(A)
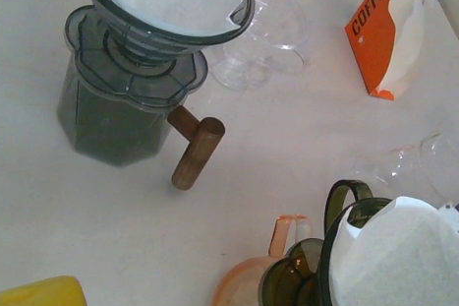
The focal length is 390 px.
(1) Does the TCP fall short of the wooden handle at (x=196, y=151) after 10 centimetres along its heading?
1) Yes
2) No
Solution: 1)
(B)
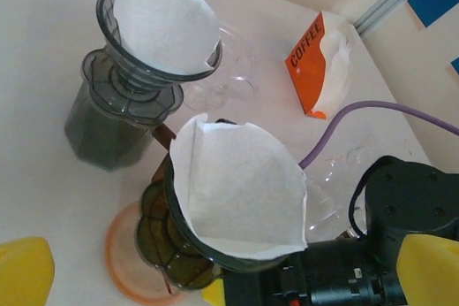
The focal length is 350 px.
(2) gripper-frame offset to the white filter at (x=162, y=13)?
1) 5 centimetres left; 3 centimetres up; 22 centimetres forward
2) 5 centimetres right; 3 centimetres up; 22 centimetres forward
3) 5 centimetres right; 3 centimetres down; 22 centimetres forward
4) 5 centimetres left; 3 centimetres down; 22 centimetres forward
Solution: 1)
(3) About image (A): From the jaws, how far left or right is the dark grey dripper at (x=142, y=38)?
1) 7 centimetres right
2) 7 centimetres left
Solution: 2)
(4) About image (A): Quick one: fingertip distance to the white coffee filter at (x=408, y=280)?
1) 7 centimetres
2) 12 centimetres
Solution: 2)
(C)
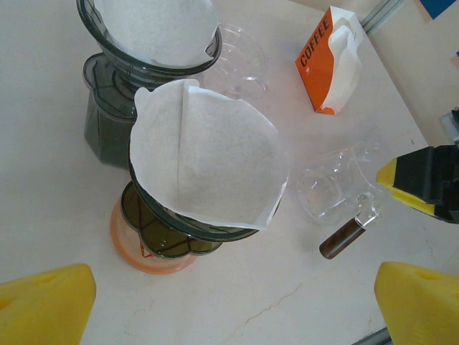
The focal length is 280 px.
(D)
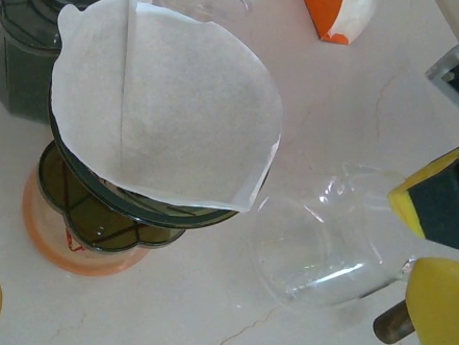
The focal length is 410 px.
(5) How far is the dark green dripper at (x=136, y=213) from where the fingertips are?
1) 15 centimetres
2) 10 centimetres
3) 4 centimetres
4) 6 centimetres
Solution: 4)
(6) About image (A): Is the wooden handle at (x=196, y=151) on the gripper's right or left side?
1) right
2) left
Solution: 2)
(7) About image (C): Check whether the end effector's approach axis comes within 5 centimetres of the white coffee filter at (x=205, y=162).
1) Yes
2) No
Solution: 1)
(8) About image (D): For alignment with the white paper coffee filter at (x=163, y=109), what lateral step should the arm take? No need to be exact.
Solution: 2 centimetres left
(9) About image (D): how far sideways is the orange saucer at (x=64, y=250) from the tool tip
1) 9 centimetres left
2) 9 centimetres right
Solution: 1)
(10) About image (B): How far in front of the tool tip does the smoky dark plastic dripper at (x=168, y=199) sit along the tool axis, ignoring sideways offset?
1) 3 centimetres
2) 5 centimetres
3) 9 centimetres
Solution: 3)
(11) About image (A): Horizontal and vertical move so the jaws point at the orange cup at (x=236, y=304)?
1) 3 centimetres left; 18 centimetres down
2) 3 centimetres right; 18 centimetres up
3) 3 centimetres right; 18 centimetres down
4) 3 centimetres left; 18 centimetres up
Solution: 1)
